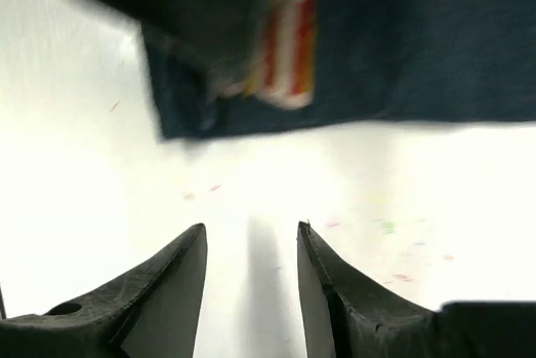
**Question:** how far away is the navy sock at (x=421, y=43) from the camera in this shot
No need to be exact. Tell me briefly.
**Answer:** Its depth is about 0.18 m.

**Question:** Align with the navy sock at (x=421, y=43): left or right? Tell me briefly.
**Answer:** Right.

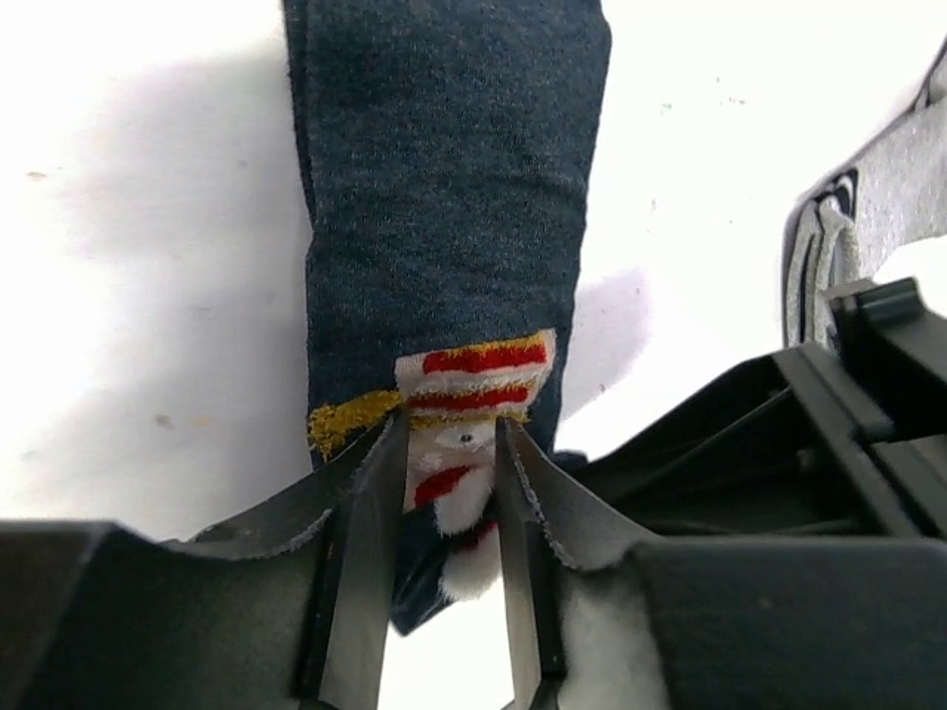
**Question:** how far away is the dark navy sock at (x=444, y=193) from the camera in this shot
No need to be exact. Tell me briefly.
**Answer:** Its depth is about 0.13 m.

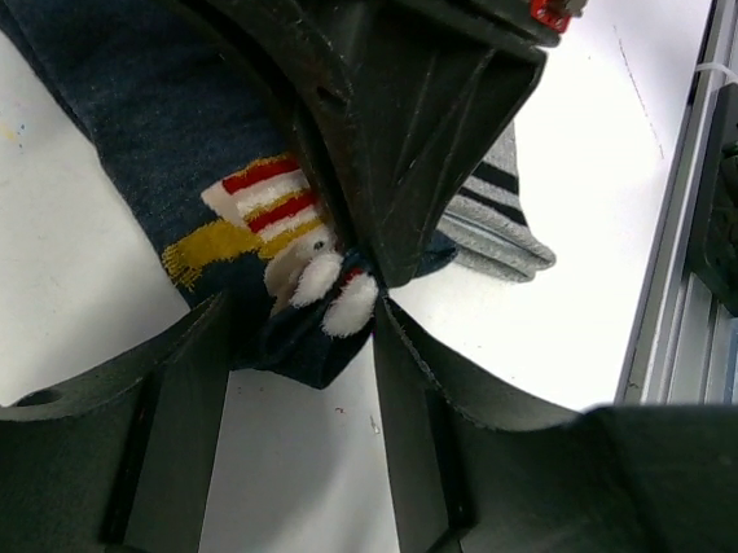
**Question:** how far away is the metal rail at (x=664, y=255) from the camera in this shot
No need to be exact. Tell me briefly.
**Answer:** Its depth is about 0.30 m.

